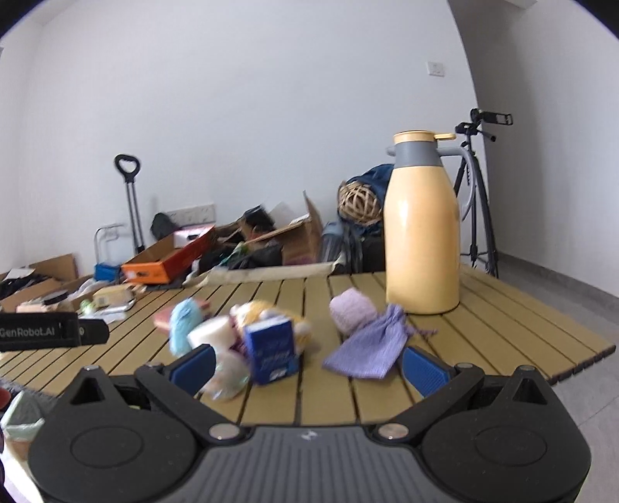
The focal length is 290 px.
Point x=284, y=274 sits 0.799 m from the camera.
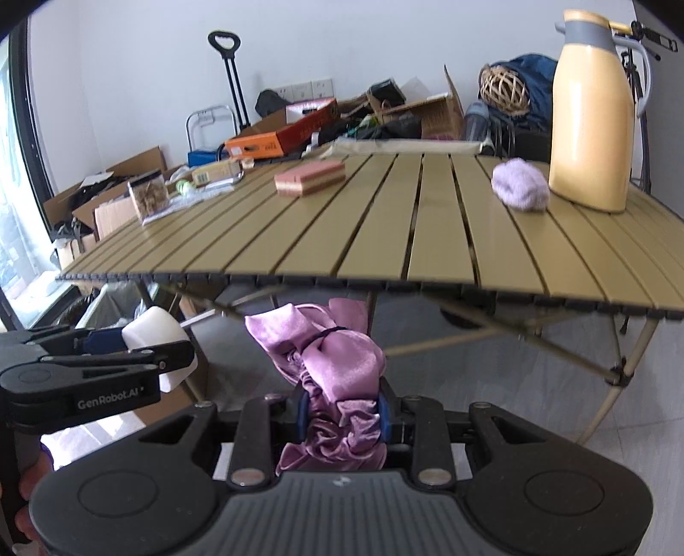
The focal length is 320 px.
Point x=212, y=262 sits 0.326 m from the camera.
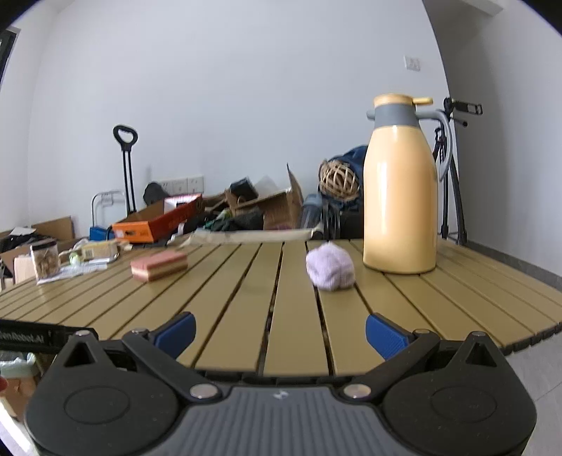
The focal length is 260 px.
Point x=167, y=189 sits 1.277 m from the camera.
